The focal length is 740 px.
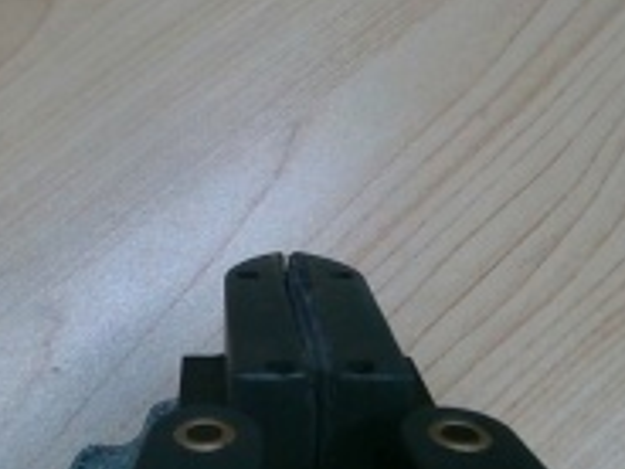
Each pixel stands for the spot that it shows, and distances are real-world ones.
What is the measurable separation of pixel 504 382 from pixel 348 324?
6.1cm

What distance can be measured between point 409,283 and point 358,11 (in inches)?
2.79

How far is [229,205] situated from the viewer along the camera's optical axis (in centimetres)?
15.0

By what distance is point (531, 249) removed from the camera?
0.521ft

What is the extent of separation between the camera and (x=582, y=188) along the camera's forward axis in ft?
0.554

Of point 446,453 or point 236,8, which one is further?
point 236,8

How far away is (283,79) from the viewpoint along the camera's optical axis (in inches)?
6.58

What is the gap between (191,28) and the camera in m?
0.169

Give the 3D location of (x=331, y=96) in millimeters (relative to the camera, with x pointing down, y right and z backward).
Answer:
(-30, 3, -168)

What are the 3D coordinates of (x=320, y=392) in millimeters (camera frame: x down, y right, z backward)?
(18, 1, -84)

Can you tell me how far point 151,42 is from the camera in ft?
0.543

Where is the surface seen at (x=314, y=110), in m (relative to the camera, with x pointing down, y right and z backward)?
(-0.027, 0.000, -0.165)

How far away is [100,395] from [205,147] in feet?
0.187

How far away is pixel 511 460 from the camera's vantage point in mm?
72

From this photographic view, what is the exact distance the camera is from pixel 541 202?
16.5 centimetres

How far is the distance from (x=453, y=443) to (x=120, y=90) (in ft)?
0.368

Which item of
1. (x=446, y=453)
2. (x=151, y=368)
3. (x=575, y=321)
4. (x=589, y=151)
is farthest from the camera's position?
(x=589, y=151)

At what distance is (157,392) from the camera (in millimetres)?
128

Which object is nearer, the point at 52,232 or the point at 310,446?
the point at 310,446

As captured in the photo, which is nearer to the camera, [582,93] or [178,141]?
[178,141]

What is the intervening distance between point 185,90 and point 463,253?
6.8cm

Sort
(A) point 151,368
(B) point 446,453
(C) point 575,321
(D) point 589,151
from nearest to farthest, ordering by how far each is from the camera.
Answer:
(B) point 446,453, (A) point 151,368, (C) point 575,321, (D) point 589,151
